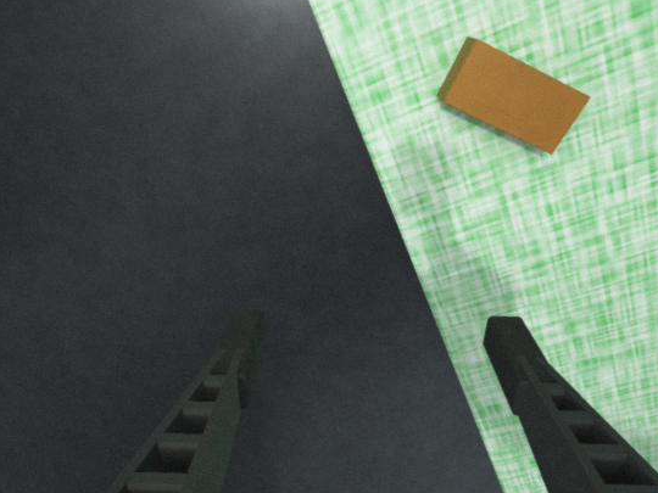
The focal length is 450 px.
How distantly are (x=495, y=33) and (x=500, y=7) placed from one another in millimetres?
13

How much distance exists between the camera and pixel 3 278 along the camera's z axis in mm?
1284

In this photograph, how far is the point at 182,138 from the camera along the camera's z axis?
107.1 centimetres

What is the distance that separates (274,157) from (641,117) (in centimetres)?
89.0

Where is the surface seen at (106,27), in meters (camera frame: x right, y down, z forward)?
(-0.476, -0.470, 0.965)

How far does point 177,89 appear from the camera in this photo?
40.09 inches

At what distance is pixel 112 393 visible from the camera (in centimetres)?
147.9

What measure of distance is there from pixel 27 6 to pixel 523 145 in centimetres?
111.0

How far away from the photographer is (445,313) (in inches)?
13.18

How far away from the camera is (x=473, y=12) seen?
0.241 meters

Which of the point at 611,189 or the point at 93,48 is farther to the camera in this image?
the point at 93,48

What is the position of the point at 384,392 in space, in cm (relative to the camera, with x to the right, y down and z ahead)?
(17.8, 46.5, 142.6)

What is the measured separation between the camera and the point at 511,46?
0.248 metres

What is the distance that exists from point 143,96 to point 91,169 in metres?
0.239

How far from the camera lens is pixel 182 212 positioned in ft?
3.813
